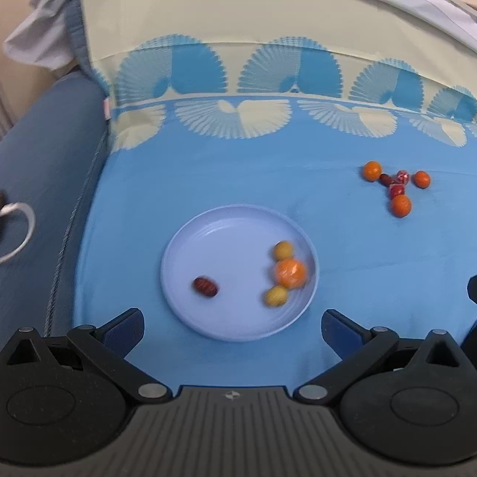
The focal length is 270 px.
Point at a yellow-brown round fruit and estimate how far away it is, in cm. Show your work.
Position in the image: (276, 297)
Endpoints: (263, 297), (287, 295)
Apparent size = √((287 - 263)² + (297 - 295)²) = 24 px
True size ≈ 2.9 cm
Distance from the camera = focal length · true size / apparent size = 270 · 2.9 / 24 = 32.6 cm
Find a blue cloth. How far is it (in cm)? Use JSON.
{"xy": [47, 163], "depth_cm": 33.4}
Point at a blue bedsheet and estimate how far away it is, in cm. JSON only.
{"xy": [398, 274], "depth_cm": 35.4}
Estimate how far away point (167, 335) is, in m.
0.32
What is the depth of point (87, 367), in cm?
7.2
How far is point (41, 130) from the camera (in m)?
0.36
